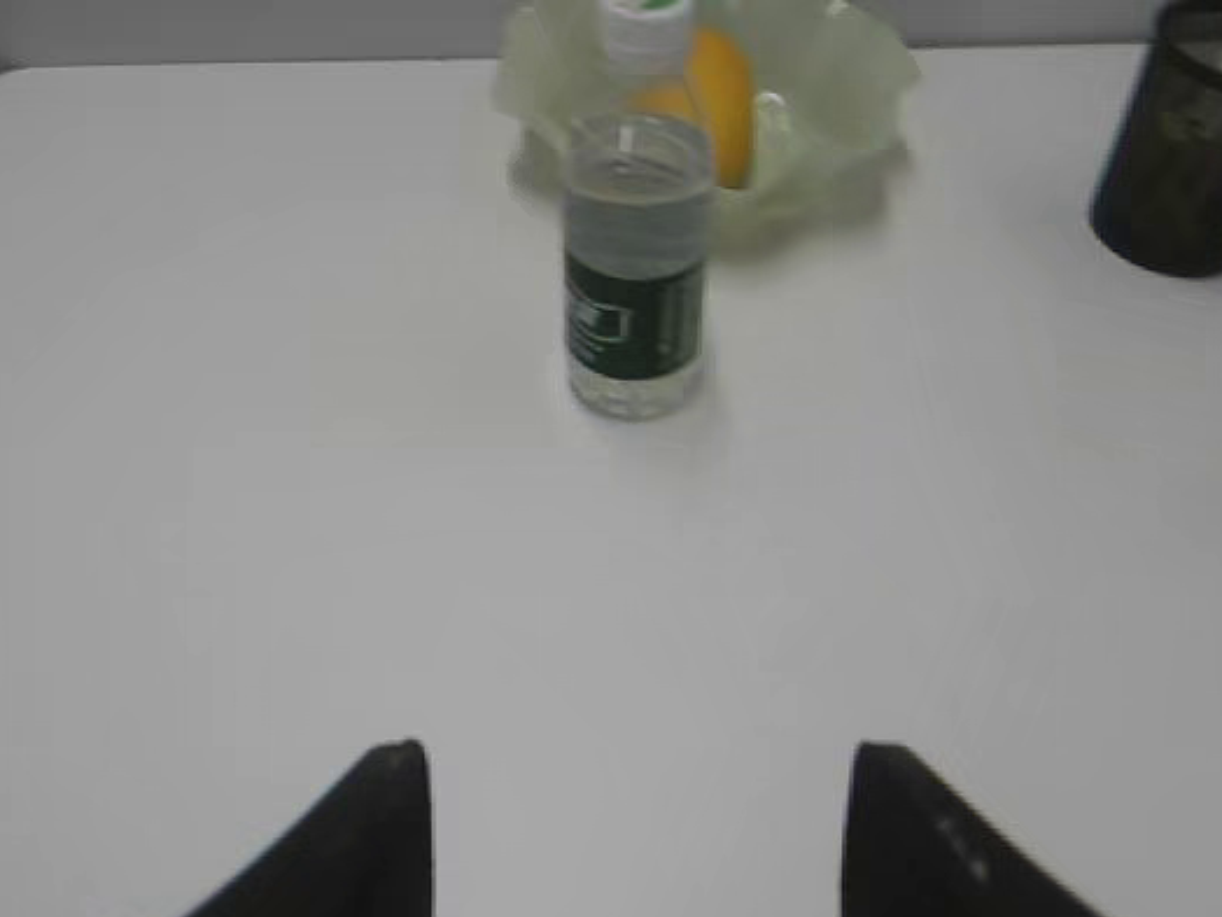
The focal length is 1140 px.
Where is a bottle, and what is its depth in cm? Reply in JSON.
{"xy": [637, 176], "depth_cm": 40.3}
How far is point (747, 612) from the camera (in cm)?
42.1
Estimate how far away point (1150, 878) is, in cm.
35.8
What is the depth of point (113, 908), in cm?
34.5
